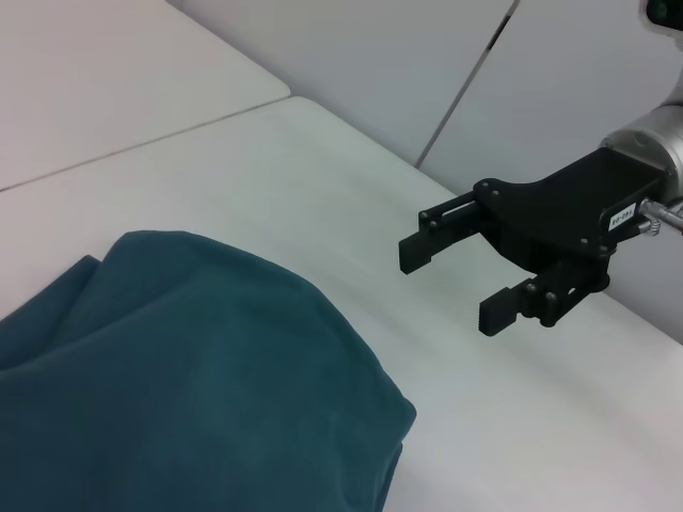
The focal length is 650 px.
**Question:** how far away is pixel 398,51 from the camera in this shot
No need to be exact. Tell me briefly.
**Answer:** Somewhere near 777 mm.

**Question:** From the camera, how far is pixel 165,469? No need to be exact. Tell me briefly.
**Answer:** Roughly 341 mm.

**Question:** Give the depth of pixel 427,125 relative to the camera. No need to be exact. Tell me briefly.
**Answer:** Maybe 798 mm.

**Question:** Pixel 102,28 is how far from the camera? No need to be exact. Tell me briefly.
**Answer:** Pixel 102,28 sits about 715 mm away.

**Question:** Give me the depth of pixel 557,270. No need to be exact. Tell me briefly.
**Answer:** 337 mm, roughly.

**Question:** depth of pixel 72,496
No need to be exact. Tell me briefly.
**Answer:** Maybe 309 mm.

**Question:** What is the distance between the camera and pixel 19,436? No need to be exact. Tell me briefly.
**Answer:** 320 mm or so.

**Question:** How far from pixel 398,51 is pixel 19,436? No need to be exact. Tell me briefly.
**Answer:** Roughly 612 mm in a straight line.

